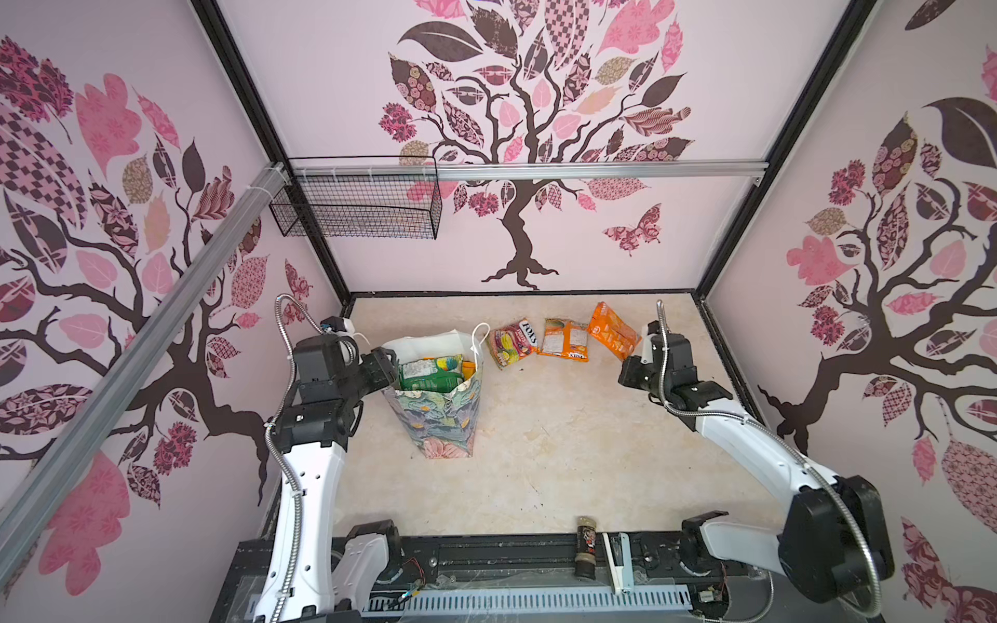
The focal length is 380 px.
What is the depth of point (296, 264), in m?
0.978
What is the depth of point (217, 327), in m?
0.727
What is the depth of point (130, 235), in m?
0.558
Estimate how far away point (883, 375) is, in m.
0.685
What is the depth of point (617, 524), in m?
0.805
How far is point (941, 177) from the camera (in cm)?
58.9
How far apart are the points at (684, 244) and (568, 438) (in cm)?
71.2
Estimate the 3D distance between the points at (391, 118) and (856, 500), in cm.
103.8
